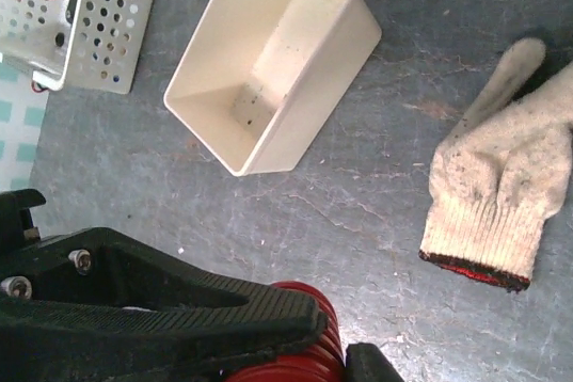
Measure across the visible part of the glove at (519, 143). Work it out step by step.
Actual span ≈ 6.6 cm
Opposite edges: (465, 115), (570, 170)
Span in the image = √((570 − 465)² + (170 − 115)²) = 119 px
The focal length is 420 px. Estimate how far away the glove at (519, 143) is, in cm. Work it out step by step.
Distance from the camera = focal length × actual span / span in the image = 420 × 6.6 / 119 = 23.3 cm
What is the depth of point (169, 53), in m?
0.44
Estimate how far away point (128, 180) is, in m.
0.48
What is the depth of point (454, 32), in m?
0.28
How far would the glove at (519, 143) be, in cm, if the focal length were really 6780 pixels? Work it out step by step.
Distance from the camera = focal length × actual span / span in the image = 6780 × 6.6 / 119 = 376.0 cm
